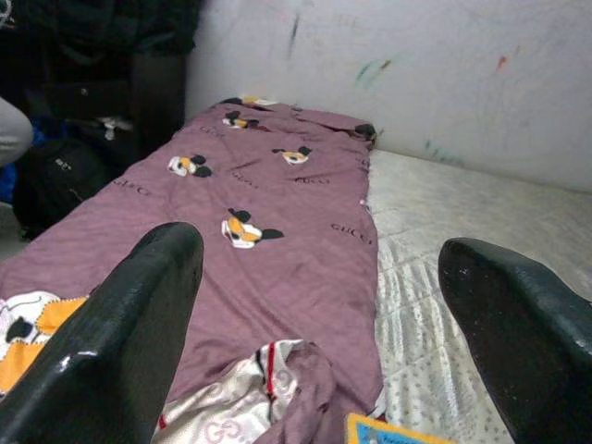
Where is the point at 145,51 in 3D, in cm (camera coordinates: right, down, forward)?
(-42.3, -47.9, 104.3)

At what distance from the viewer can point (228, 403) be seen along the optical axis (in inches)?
16.17

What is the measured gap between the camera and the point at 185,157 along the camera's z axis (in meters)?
1.011

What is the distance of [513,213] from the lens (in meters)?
1.131

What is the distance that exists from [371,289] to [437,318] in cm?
12.6

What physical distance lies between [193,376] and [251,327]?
0.140 m

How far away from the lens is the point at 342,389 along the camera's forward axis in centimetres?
46.6

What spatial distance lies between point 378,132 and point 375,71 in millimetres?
219

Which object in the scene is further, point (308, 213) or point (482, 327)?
point (308, 213)

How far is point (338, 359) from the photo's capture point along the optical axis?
1.666 ft

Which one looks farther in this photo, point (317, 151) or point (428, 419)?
point (317, 151)

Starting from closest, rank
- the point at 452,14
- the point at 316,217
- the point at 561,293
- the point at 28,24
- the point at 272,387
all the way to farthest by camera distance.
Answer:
the point at 561,293
the point at 272,387
the point at 316,217
the point at 28,24
the point at 452,14

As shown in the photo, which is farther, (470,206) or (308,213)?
(470,206)

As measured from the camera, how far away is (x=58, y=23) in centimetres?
101.2

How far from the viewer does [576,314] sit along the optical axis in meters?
0.062

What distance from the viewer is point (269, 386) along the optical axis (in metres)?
0.421

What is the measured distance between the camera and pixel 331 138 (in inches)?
50.58

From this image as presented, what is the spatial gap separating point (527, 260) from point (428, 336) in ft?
1.943

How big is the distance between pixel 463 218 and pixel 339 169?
1.210ft

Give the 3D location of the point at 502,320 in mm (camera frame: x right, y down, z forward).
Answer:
(41, 19, 75)

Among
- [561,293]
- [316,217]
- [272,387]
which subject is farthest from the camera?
[316,217]

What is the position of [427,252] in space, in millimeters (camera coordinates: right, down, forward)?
(292, 65, 844)

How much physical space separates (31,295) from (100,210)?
24.7 centimetres
